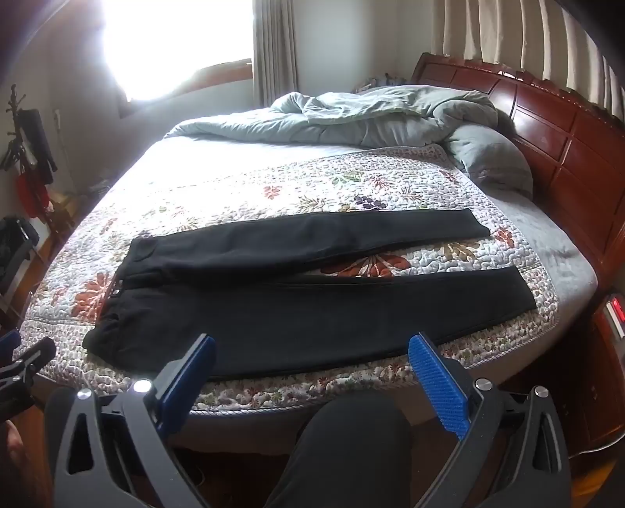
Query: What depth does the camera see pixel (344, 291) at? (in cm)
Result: 40.1 centimeters or so.
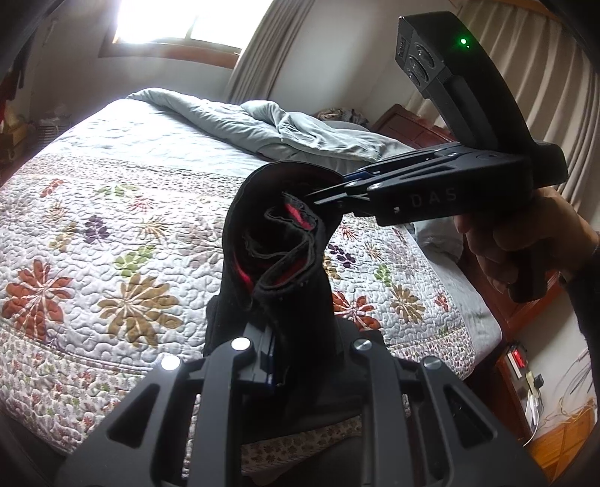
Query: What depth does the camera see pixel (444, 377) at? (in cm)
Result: 6.2 centimeters or so.
